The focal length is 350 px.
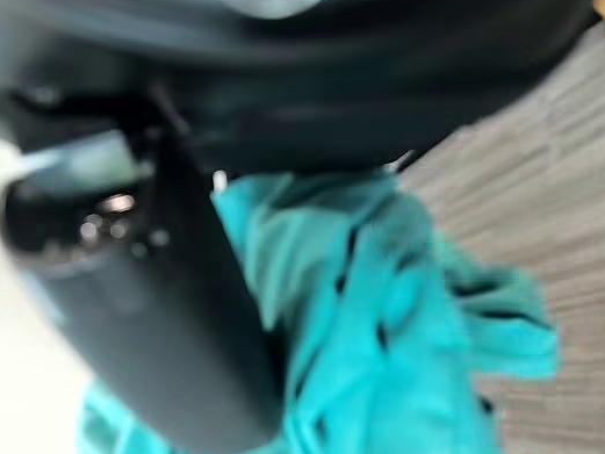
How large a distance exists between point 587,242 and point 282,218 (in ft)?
3.249

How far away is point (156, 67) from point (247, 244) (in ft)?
0.201

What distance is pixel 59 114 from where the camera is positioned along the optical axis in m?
0.059

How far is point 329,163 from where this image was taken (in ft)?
0.302

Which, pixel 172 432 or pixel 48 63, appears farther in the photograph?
pixel 172 432

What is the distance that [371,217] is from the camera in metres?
0.093

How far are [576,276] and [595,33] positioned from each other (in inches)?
28.65

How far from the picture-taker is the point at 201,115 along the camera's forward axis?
6.9cm

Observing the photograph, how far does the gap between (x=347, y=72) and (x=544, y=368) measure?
0.397 feet

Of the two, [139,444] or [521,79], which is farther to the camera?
[139,444]

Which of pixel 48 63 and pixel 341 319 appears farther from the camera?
pixel 341 319

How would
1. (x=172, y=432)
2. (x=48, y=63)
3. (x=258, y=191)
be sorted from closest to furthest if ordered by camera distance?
(x=48, y=63) < (x=172, y=432) < (x=258, y=191)

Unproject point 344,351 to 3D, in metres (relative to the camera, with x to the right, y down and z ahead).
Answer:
(0.010, 0.030, 0.082)

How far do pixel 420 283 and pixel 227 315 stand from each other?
5.1cm

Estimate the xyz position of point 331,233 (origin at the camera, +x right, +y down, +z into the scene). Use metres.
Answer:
(0.007, 0.002, 0.090)

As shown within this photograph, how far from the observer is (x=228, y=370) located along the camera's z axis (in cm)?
7.3

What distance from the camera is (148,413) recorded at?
7.3cm

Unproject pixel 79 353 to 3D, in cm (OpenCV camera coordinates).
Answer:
(-4.2, 2.4, 6.3)

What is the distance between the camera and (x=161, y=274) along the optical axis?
0.194 feet

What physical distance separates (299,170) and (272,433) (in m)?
0.070

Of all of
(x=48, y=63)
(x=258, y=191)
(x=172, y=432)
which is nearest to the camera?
(x=48, y=63)

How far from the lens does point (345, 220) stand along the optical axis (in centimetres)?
9.1

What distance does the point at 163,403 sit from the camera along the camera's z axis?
2.80 inches
